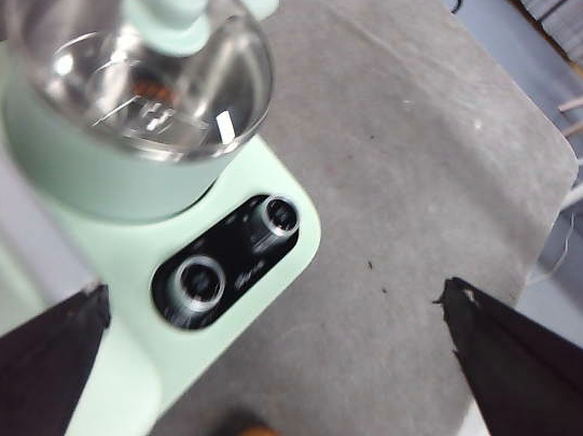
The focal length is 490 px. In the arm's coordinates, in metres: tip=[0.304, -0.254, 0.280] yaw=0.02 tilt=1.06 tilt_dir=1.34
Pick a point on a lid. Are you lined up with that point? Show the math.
Lid: pixel (111, 48)
Going straight down, the gripper lands at: (140, 423)
Gap right in the image ~ -0.061 m
Gap up in the image ~ 0.194 m
Image right, in the arm's axes = (cos(yaw), sin(yaw)) = (cos(0.02), sin(0.02)) = (1.000, 0.020)
Image up, in the arm's axes = (-sin(yaw), cos(yaw)) = (-0.020, 1.000)
Move = gap right * image right + gap up * image up = -0.061 * (1.000, 0.020) + 0.194 * (-0.020, 1.000) = (-0.065, 0.193) m
Target = tip + move = (0.304, -0.254) + (-0.065, 0.193) = (0.239, -0.061) m
Distance to move = sqrt((-0.065)**2 + 0.193**2) = 0.204 m
Lined up (within 0.02 m)? 0.204 >= 0.02, so no
